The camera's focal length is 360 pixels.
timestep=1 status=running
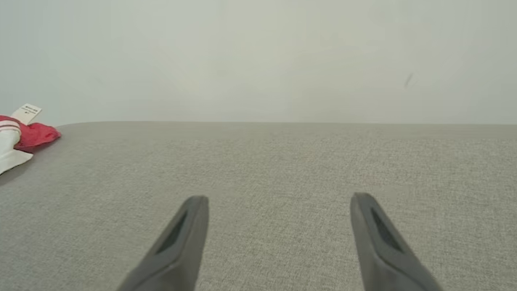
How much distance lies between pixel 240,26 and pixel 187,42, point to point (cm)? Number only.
10.6
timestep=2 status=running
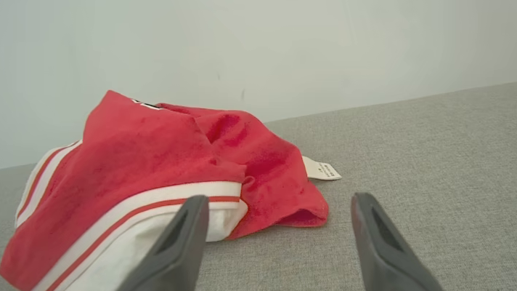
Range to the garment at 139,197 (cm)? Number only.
22.9
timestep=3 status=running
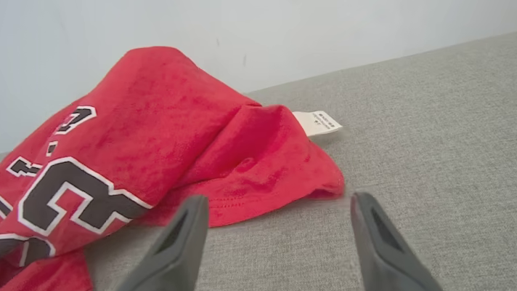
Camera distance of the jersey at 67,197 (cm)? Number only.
21.1
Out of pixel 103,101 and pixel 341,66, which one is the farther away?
pixel 341,66
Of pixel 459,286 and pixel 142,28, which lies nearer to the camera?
pixel 459,286
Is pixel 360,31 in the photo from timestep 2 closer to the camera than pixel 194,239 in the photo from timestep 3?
No
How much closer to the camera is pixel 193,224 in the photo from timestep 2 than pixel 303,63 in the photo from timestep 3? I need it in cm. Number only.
51.3
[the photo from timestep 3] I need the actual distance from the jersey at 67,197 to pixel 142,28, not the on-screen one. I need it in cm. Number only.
46.8
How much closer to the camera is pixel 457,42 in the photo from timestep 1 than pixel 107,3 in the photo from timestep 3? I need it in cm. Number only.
15.1
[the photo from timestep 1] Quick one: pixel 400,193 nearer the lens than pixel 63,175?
Yes
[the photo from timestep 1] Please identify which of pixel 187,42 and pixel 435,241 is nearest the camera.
pixel 435,241
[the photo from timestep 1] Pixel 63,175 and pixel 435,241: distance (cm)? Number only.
34.6
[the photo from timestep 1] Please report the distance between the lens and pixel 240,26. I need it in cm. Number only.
58.5
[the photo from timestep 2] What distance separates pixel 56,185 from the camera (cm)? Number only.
26.0
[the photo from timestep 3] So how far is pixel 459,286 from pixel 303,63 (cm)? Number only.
50.4
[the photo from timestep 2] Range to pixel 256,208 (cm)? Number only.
26.7
